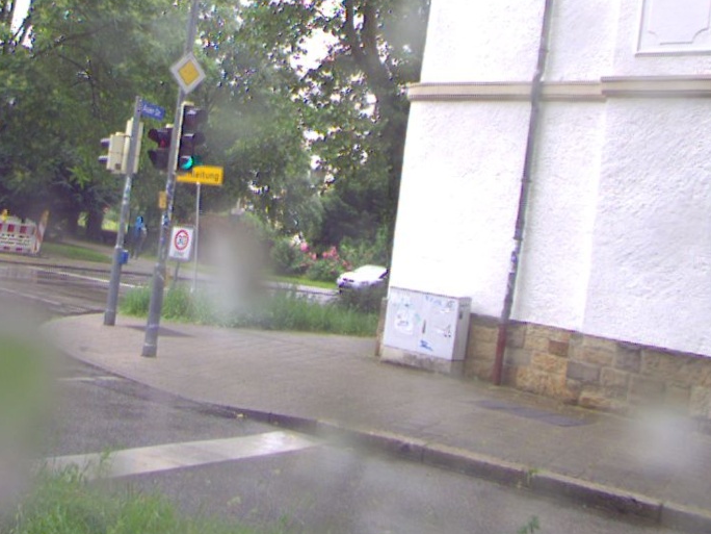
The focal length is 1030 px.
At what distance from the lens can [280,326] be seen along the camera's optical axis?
61.3 ft

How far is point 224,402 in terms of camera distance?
10.6m

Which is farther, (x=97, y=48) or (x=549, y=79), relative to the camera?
(x=97, y=48)

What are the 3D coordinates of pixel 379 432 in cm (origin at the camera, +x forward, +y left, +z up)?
(953, -18, -143)

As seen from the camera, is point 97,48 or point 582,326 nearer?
point 582,326

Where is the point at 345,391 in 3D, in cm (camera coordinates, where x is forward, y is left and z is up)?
(1184, 15, -135)

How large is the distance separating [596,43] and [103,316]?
933 cm

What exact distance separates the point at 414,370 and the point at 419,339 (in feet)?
1.30

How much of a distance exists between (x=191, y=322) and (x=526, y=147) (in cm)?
669

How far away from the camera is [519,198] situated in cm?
1424

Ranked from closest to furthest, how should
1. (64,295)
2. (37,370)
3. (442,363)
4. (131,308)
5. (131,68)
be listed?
(37,370), (442,363), (131,308), (64,295), (131,68)

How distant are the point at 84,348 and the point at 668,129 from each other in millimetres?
7485

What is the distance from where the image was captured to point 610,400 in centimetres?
1296

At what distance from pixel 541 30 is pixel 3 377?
27.7 feet

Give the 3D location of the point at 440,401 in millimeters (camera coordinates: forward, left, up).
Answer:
(11981, -884, -1445)

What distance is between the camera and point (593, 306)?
13.3 m

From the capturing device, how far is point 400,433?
9.64 metres

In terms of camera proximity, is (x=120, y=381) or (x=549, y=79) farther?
(x=549, y=79)

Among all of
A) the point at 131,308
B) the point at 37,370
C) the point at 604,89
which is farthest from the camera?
the point at 131,308

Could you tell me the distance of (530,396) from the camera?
13.7 m

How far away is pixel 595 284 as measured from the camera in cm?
1328

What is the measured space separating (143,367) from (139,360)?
1.26 feet

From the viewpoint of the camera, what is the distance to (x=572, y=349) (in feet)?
43.7
